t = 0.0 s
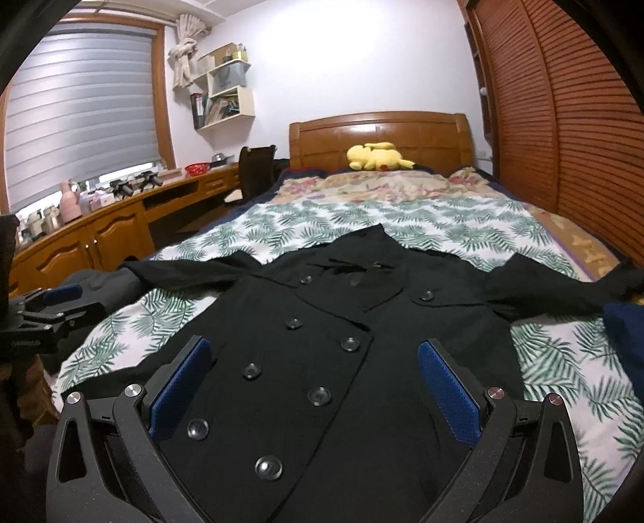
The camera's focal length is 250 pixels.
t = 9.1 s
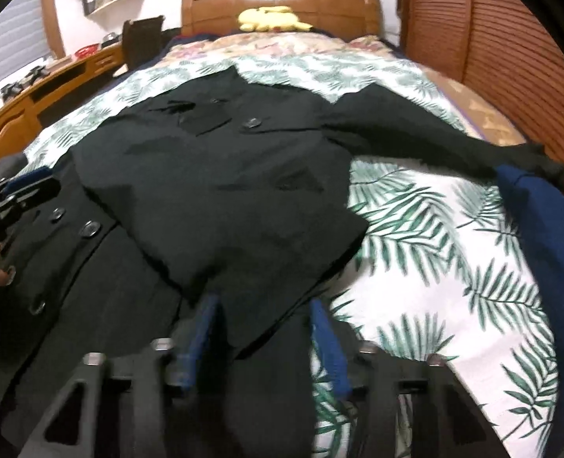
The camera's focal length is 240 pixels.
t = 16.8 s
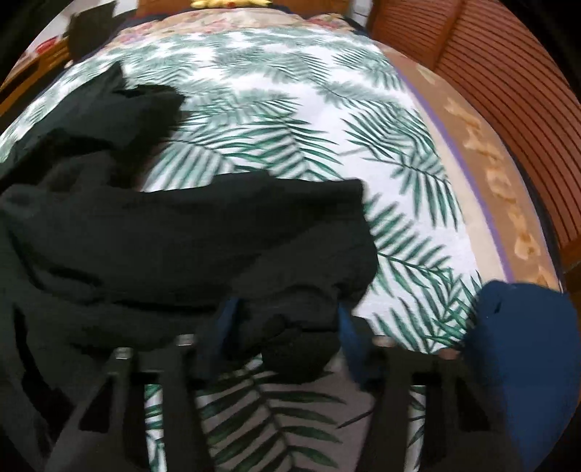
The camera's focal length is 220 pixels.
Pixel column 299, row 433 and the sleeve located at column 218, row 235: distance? Roughly 0.11 m
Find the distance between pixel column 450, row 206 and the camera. Roughly 0.15 m
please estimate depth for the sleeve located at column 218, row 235 Roughly 0.12 m
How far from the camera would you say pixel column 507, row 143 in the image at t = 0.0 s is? Roughly 1.02 m
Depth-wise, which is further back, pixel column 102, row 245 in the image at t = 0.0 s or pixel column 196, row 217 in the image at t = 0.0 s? Pixel column 196, row 217 in the image at t = 0.0 s
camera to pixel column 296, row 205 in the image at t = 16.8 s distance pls Roughly 0.13 m
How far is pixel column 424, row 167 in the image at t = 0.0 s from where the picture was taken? Roughly 1.49 m
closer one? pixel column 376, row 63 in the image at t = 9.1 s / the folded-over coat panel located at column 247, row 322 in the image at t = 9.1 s The folded-over coat panel located at column 247, row 322 in the image at t = 9.1 s
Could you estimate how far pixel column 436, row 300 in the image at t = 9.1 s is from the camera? Roughly 0.13 m
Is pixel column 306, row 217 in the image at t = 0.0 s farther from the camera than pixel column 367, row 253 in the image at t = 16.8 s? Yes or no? Yes
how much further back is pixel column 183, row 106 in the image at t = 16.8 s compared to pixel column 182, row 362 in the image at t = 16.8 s Roughly 0.13 m
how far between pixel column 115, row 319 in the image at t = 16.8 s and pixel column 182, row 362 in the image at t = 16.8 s Roughly 0.07 m
